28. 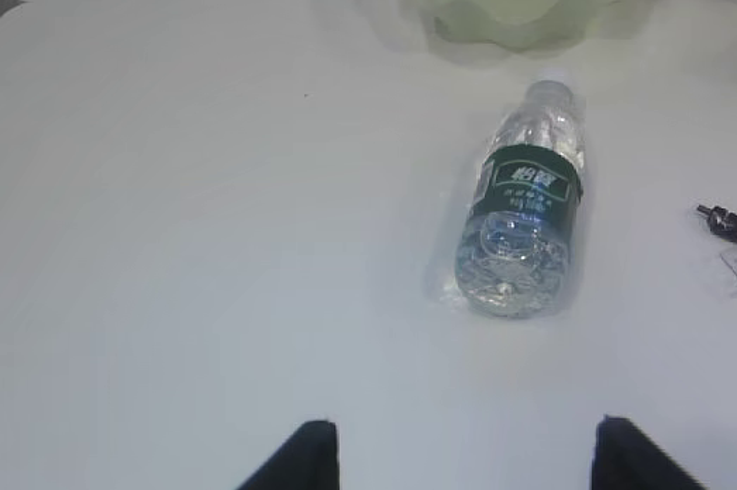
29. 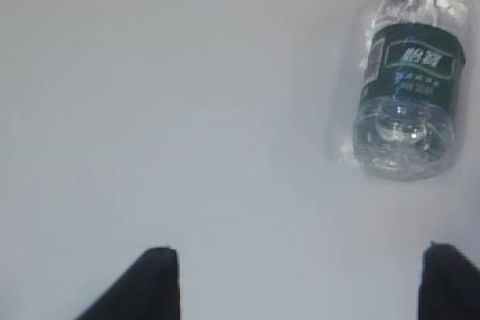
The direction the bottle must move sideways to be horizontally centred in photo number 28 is left.
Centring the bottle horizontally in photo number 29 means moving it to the left.
